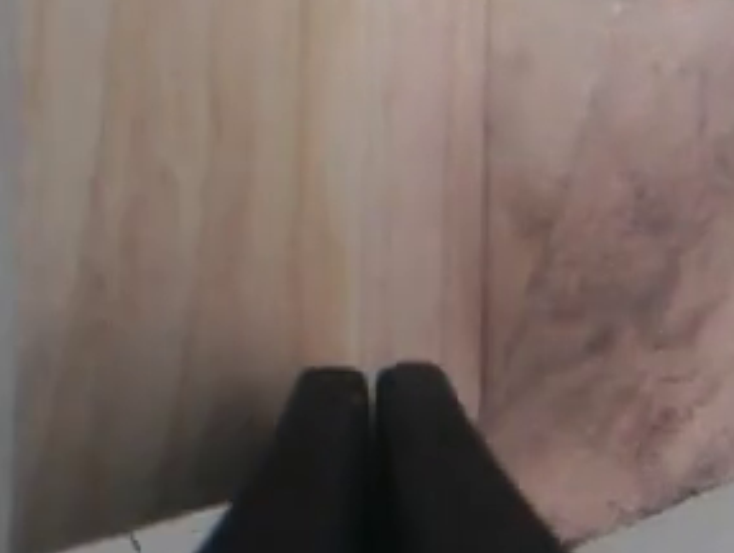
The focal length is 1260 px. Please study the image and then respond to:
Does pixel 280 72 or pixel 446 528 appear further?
pixel 280 72

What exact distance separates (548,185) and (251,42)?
0.041 meters

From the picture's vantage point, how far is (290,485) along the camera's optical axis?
0.314ft

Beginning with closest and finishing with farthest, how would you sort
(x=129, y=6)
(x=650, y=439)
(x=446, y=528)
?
1. (x=446, y=528)
2. (x=129, y=6)
3. (x=650, y=439)

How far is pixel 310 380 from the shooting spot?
0.115 metres

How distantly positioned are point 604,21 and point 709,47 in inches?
0.78

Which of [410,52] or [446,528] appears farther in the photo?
[410,52]

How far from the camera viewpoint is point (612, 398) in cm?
17.0

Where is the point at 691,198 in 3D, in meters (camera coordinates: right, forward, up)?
(0.042, 0.162, 0.010)

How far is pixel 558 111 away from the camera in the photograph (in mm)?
142

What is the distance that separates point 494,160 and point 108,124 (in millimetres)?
55

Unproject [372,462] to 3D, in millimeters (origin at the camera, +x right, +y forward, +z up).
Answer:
(0, 103, -15)

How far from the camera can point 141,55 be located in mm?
112

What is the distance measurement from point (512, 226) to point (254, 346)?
1.52 inches

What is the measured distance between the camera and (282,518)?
0.300 feet

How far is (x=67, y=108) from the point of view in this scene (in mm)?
107

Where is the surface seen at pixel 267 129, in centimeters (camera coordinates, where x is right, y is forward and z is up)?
(-1.0, 12.3, 1.4)

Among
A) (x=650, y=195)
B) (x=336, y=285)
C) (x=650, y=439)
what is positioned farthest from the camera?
(x=650, y=439)

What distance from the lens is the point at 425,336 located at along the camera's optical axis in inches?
5.67

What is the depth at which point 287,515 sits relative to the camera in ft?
0.301

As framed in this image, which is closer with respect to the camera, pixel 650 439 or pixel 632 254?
pixel 632 254

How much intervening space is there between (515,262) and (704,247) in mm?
36

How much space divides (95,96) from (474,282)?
2.25 inches
